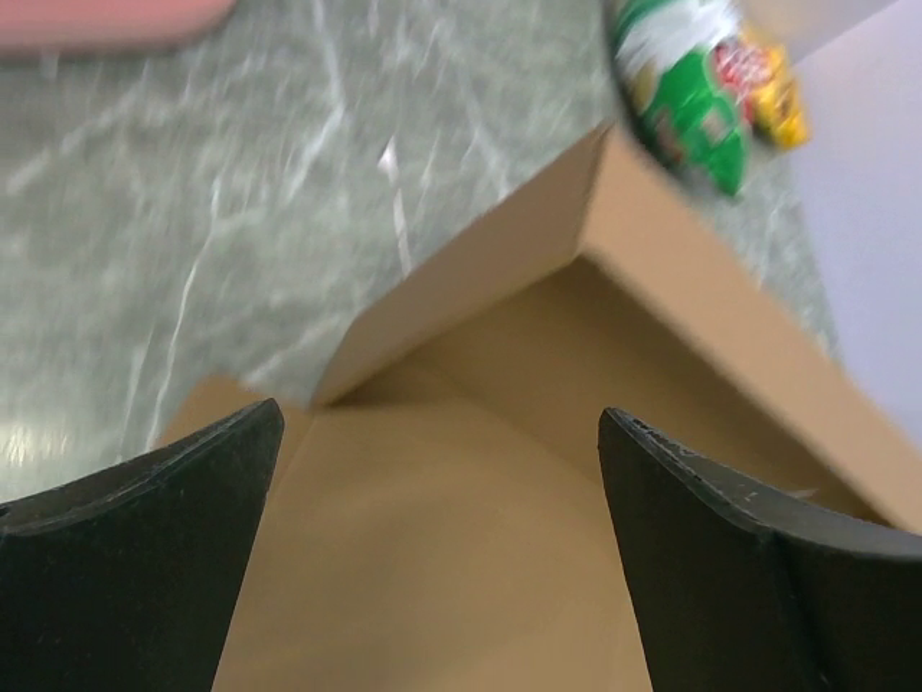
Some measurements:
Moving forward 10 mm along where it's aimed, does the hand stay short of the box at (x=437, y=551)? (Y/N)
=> Y.
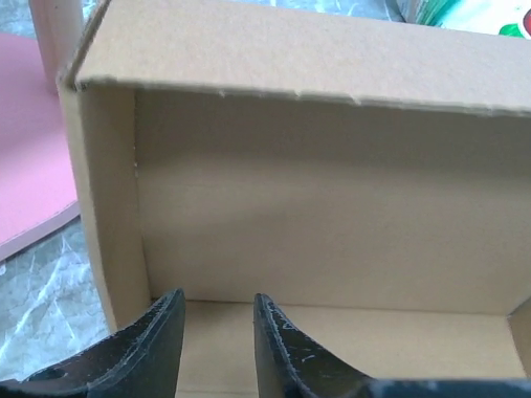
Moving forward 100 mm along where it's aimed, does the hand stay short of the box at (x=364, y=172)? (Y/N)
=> N.
